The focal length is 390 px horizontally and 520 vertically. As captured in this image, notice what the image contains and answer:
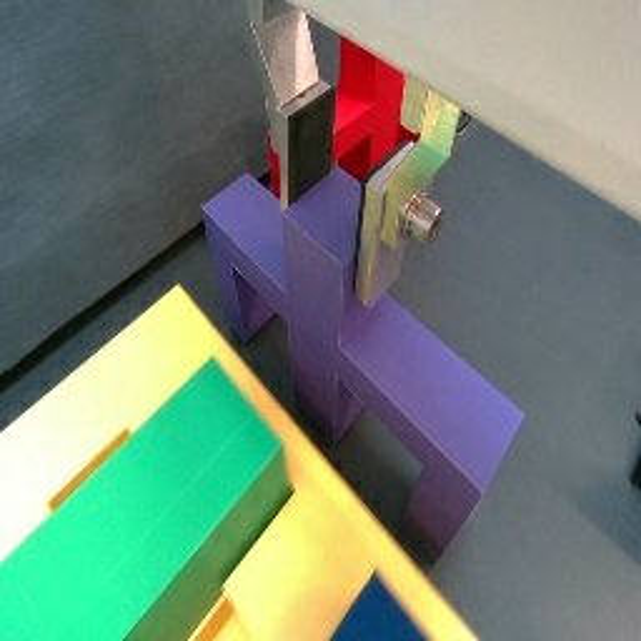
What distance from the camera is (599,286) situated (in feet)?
0.84

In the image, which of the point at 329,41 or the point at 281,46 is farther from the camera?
the point at 329,41

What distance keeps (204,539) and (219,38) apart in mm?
277

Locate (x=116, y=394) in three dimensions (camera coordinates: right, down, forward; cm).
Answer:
(-8.2, 2.2, 16.3)

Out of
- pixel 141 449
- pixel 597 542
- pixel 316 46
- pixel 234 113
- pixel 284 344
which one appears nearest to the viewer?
pixel 141 449

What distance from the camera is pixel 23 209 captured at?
22.9cm

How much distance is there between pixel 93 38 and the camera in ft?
0.81

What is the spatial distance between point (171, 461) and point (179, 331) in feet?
0.22

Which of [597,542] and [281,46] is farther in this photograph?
[597,542]

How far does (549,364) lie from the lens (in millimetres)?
227

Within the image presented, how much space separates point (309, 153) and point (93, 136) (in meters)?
0.17

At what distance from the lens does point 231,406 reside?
12.7cm

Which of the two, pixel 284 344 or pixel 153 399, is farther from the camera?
pixel 284 344

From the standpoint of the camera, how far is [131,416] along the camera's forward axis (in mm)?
157

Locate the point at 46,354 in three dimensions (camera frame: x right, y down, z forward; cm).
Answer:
(-16.7, 1.5, 24.3)

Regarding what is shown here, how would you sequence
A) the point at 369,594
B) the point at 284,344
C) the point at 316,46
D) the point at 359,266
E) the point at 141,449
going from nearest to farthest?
the point at 369,594
the point at 141,449
the point at 359,266
the point at 284,344
the point at 316,46

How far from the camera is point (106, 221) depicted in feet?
0.82

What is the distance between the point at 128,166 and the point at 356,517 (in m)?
0.23

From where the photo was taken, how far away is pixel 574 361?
8.97 inches

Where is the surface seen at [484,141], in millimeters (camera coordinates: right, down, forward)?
(150, -119, 341)

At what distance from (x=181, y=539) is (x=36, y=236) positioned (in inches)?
7.77

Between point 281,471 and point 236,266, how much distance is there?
0.11 m

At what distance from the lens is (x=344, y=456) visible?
0.671 feet
